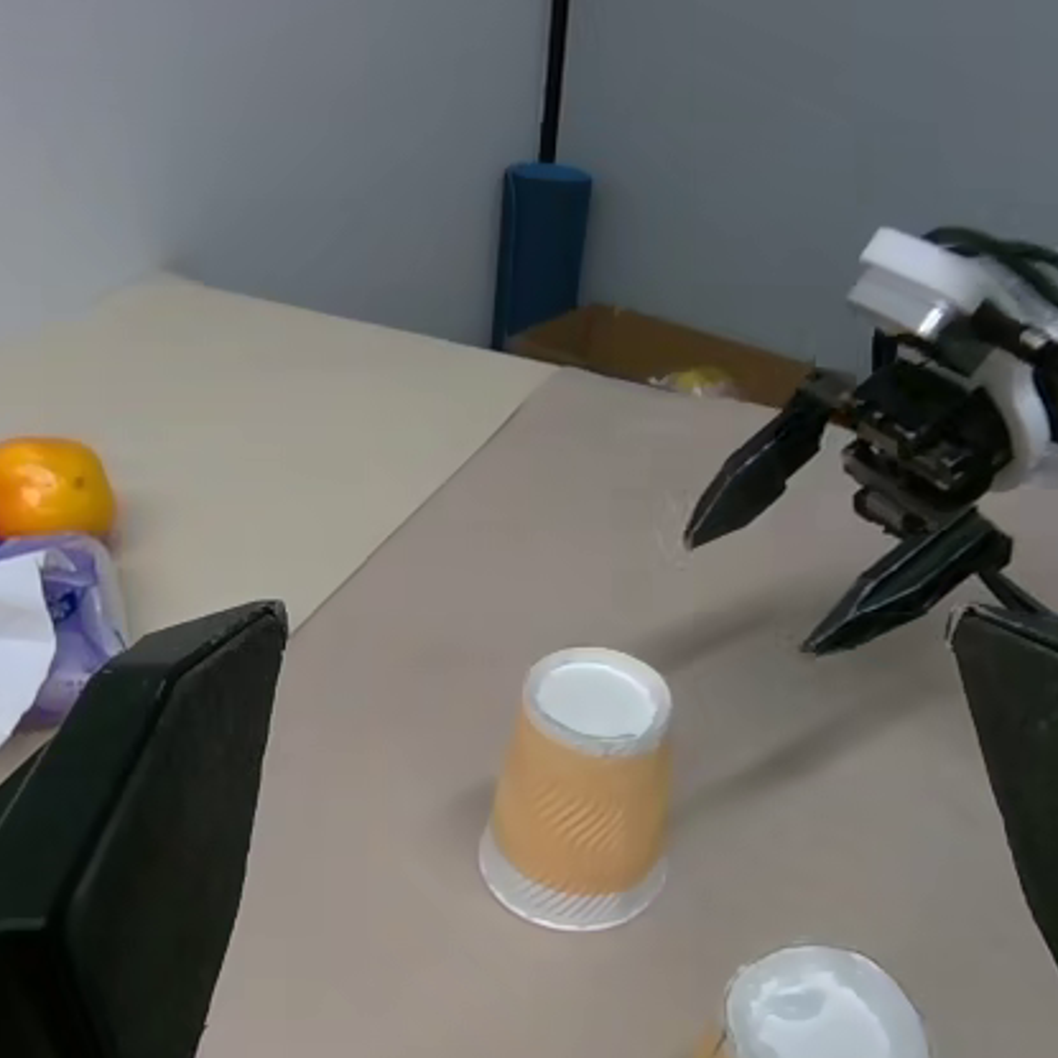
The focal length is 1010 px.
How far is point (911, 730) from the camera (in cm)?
46.2
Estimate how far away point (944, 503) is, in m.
0.354
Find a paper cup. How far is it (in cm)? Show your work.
Position in the image: (572, 850)
Endpoints: (569, 929), (581, 649)
Size in pixels = √((581 - 569)² + (929 - 649)²) = 280 px
Physical size ≈ 9.9 cm
Distance from the camera = focal length × physical size / size in pixels = 1010 × 9.9 / 280 = 35.7 cm
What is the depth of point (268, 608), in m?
0.099
